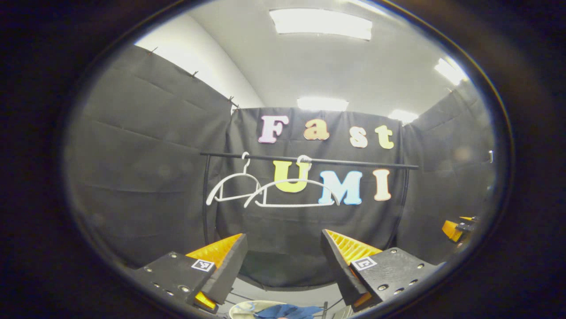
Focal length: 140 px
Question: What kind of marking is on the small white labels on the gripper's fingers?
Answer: Black square tag-like patterns

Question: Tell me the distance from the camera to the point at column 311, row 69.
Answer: 213 centimetres

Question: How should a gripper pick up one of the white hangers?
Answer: Grip it gently near the base of the hook and lift it up until the hook clears the rail.

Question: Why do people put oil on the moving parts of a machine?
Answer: Oil reduces friction, so the parts move smoothly and wear out more slowly.

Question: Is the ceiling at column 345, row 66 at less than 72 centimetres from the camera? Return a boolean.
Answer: false

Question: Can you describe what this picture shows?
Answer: A fisheye view past two black and yellow gripper fingers shows white hangers on a black rail, with colorful letters spelling "Fast UMI" against dark fabric.

